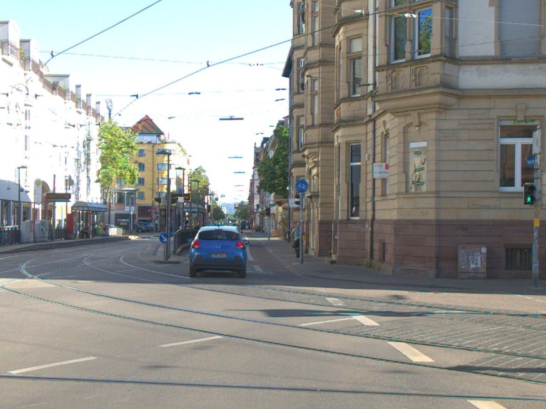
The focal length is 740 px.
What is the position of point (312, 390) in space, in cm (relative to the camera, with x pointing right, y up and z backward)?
(41, -186, -776)

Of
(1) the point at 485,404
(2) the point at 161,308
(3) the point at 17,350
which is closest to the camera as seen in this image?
(1) the point at 485,404

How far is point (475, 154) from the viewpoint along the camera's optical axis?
2306cm

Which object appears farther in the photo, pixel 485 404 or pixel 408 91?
pixel 408 91

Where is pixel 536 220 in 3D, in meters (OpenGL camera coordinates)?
(7.34, -0.43, -21.13)

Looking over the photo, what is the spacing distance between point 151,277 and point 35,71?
5607 centimetres

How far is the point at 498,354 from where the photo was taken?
390 inches

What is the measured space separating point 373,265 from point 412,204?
4.20m

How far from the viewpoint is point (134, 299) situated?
15.5 metres

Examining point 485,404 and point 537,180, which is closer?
point 485,404

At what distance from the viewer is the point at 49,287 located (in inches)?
704

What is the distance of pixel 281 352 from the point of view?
9.90 metres

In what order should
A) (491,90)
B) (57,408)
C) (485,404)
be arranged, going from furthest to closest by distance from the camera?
(491,90) → (485,404) → (57,408)

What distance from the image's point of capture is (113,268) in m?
24.9

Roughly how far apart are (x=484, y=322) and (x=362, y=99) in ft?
57.6

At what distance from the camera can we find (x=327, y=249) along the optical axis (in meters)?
37.7

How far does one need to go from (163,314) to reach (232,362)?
4.52m

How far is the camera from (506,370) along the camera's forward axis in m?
8.88

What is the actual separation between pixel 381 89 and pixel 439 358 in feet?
50.5

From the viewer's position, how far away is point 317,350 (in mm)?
10089

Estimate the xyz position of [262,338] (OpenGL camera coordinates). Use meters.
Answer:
(-0.16, -1.90, -11.01)

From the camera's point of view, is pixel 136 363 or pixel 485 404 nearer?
pixel 485 404

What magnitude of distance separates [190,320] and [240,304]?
2.56 metres
